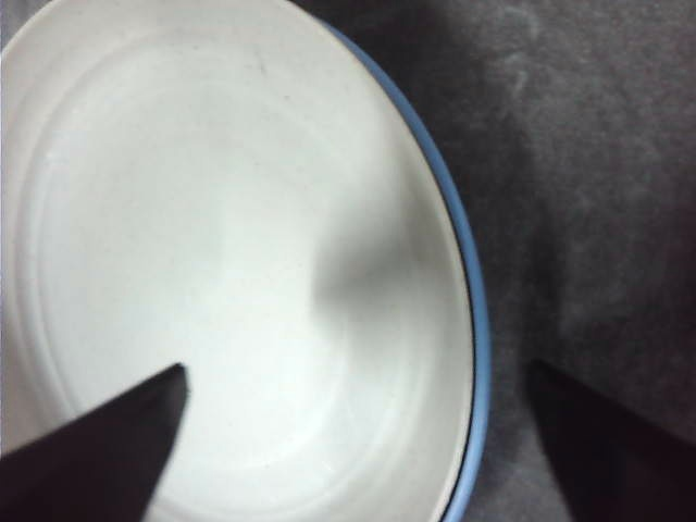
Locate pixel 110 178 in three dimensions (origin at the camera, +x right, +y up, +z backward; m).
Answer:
(-0.095, 0.031, -0.190)

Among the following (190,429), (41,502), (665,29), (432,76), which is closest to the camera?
(41,502)

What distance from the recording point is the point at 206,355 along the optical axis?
179 millimetres

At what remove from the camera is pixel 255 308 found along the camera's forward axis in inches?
6.53

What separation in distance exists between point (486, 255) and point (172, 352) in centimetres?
12.3

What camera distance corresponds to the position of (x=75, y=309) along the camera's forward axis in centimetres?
20.5

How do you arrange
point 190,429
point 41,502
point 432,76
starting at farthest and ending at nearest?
point 190,429
point 432,76
point 41,502

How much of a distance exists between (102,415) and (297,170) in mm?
87

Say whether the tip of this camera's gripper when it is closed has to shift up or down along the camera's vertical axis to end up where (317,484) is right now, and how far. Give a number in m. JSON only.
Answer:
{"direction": "down", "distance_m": 0.043}

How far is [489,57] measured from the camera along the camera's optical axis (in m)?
0.131

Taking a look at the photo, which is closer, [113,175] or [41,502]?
[41,502]

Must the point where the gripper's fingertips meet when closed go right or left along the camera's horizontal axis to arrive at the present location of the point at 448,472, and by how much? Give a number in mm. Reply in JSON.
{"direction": "right", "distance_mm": 22}

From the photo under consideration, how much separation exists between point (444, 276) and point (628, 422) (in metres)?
0.051

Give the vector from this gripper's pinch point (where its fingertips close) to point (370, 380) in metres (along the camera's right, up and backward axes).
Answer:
(0.003, -0.006, -0.021)

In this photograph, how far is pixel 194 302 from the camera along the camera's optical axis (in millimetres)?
180

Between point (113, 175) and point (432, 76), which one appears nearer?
point (432, 76)

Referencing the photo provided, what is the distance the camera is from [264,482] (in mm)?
169

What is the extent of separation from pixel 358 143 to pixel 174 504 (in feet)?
0.513

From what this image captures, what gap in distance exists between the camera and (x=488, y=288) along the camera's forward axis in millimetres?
134

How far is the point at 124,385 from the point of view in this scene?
0.197 meters

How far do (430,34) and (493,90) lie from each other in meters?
0.026

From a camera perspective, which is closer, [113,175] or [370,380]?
[370,380]

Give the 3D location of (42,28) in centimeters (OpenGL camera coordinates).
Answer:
(-10.6, 7.8, -16.5)

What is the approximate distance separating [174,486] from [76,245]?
0.341ft

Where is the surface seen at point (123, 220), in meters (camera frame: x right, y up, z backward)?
(-0.091, 0.015, -0.192)

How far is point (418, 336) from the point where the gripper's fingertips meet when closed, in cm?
2.1

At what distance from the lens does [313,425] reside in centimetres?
15.7
